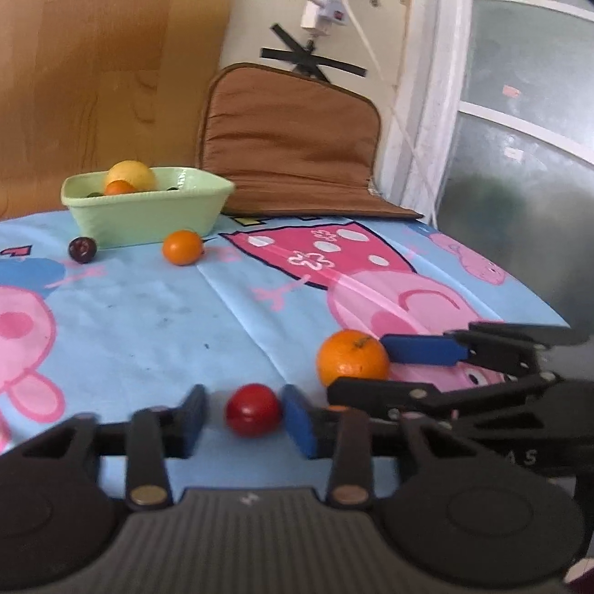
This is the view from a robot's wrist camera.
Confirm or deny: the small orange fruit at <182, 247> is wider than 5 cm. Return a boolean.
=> false
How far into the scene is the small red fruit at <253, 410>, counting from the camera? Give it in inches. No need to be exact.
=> 6 in
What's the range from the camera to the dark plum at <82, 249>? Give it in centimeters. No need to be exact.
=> 26 cm
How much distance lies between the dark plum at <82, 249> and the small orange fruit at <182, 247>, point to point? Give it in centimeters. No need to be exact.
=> 9 cm
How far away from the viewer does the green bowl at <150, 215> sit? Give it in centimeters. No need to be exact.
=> 29 cm
